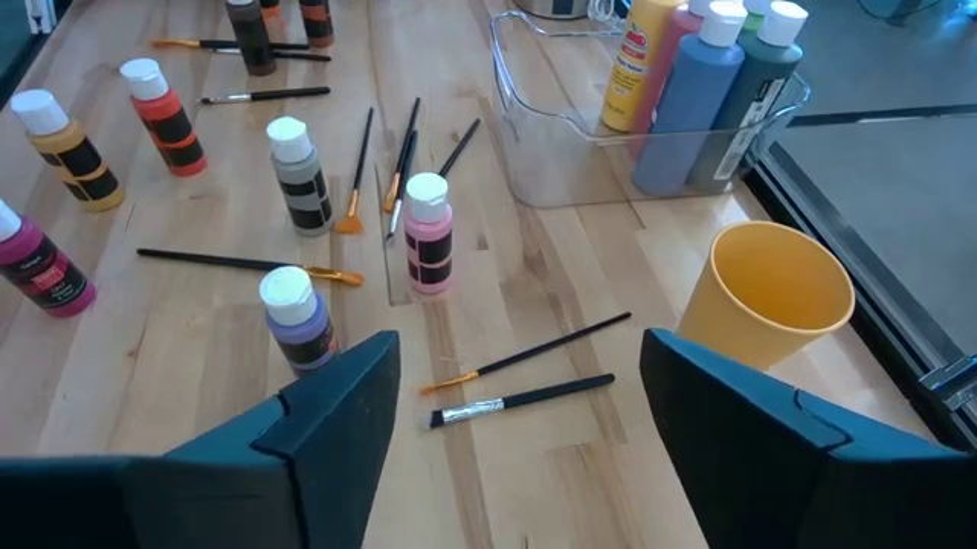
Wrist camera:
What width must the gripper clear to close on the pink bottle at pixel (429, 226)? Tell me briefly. The pink bottle at pixel (429, 226) measures 0.031 m across.
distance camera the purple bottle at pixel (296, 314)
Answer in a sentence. The scene depth at the purple bottle at pixel (296, 314) is 0.268 m.
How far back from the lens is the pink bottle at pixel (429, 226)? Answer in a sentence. The distance from the camera to the pink bottle at pixel (429, 226) is 0.330 m.
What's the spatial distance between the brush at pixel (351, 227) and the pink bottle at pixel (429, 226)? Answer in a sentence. The direct distance between the brush at pixel (351, 227) and the pink bottle at pixel (429, 226) works out to 0.121 m.
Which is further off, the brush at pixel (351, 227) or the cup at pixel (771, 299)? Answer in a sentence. Looking at the brush at pixel (351, 227) and the cup at pixel (771, 299), the one further back is the brush.
